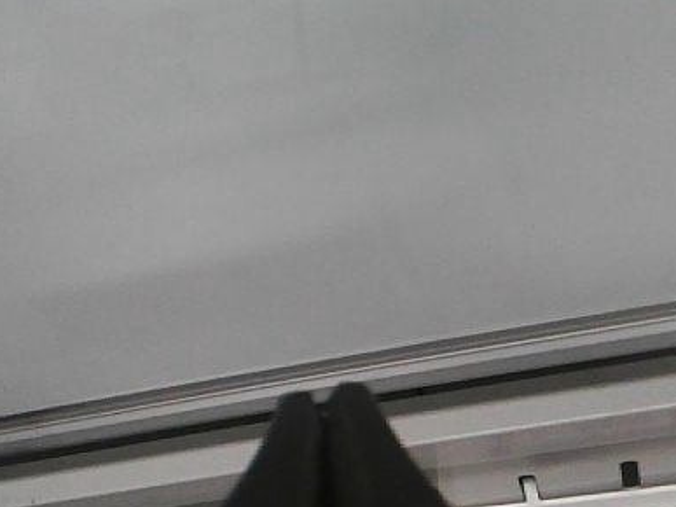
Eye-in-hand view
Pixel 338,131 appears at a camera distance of 22.0 cm.
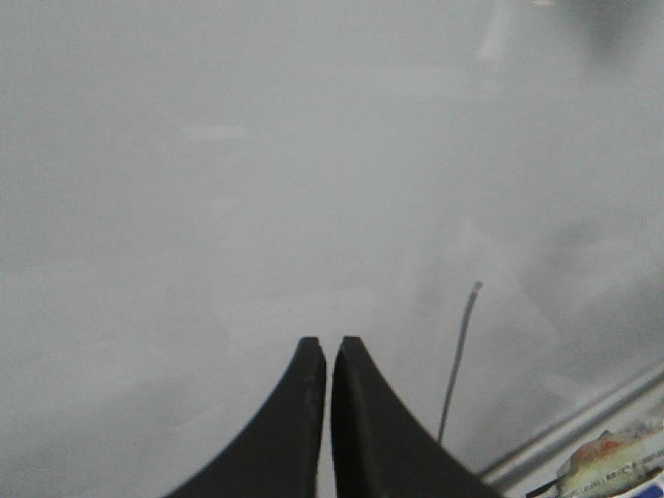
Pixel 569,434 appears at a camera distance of 36.3 cm.
